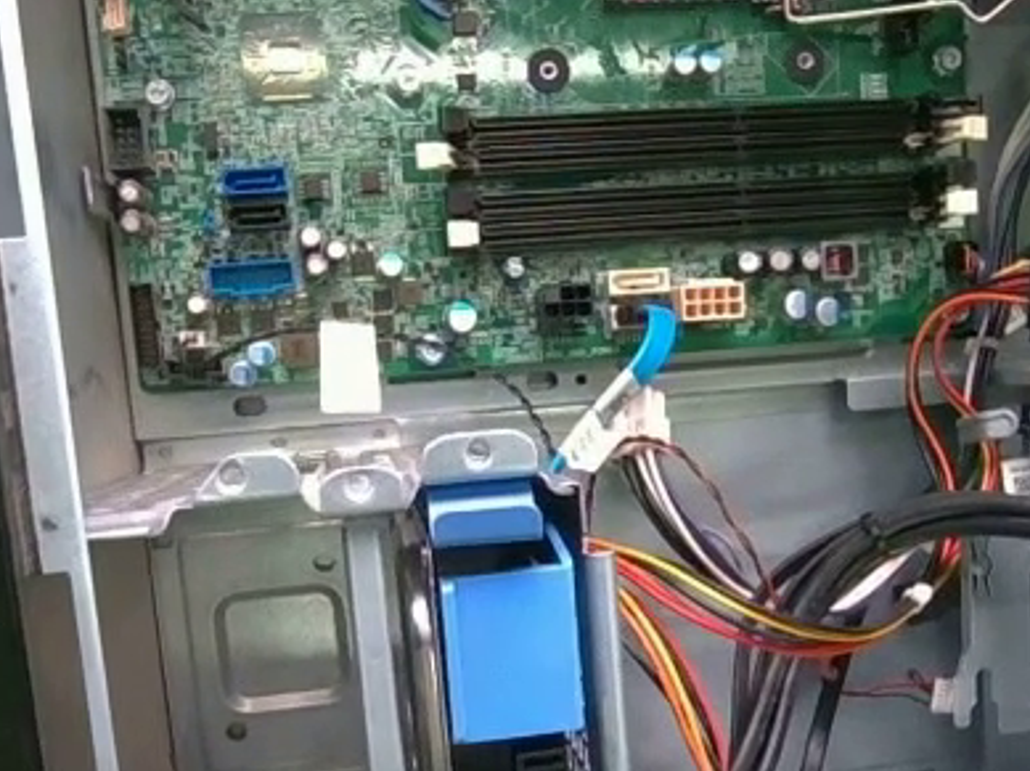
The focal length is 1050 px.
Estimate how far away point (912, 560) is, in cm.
31.9
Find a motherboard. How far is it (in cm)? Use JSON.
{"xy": [485, 107], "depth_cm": 29.5}
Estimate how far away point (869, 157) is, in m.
0.309
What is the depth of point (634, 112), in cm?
29.7
